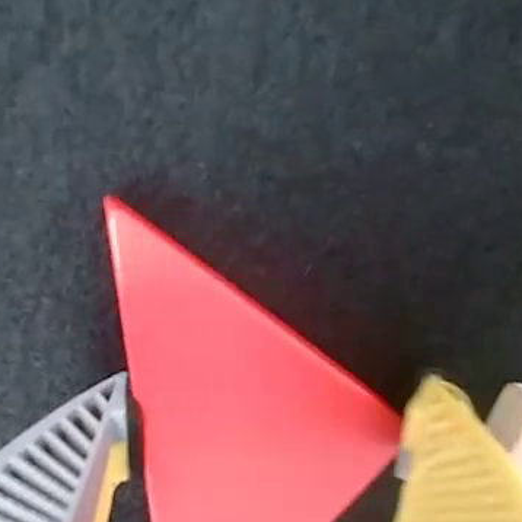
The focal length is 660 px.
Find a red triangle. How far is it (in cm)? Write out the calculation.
Position in the image: (234, 404)
Opposite edges: (141, 426), (371, 390)
Size in pixels = √((371 − 141)² + (426 − 390)²) = 233 px
Physical size ≈ 4.0 cm
Depth = focal length × physical size ÷ size in pixels = 660 × 4.0 ÷ 233 = 11.3 cm
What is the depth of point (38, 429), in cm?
10.4
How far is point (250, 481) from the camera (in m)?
0.118
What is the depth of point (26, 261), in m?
0.102
